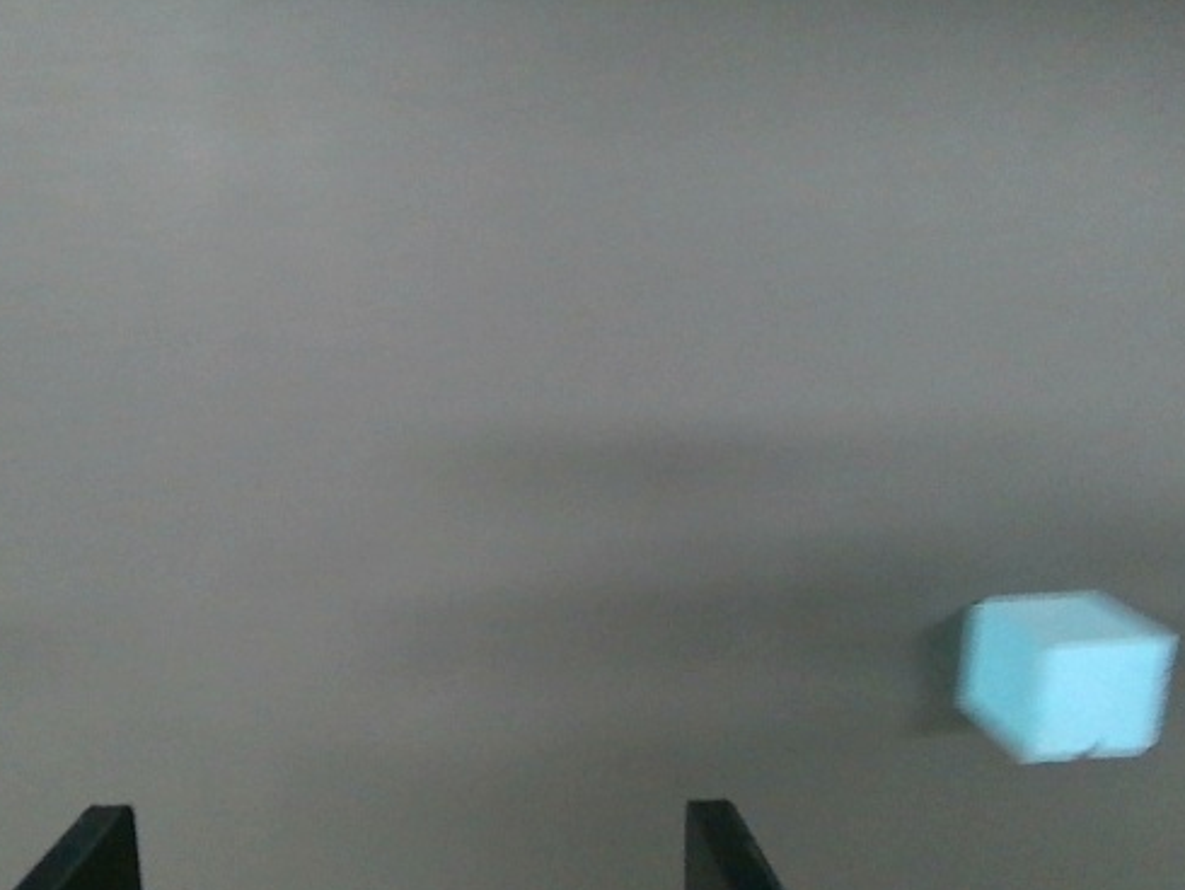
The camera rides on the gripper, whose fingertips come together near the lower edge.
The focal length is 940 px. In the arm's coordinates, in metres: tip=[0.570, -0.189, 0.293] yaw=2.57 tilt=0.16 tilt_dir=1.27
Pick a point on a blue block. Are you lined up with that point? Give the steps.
Blue block: at (1065, 673)
Spot straight below the gripper: (425, 489)
Gap right in the image ~ 0.294 m
Gap up in the image ~ -0.086 m
Image right, in the arm's axes = (cos(yaw), sin(yaw)) = (cos(2.57), sin(2.57)) = (-0.841, 0.541)
Image up, in the arm's axes = (-sin(yaw), cos(yaw)) = (-0.541, -0.841)
Move = gap right * image right + gap up * image up = 0.294 * (-0.841, 0.541) + (-0.086) * (-0.541, -0.841) = (-0.201, 0.231) m
Goal = tip + move = (0.570, -0.189) + (-0.201, 0.231) = (0.369, 0.042) m
Distance to move = sqrt((-0.201)**2 + 0.231**2) = 0.306 m
Lined up (within 0.02 m)? 0.306 >= 0.02, so no
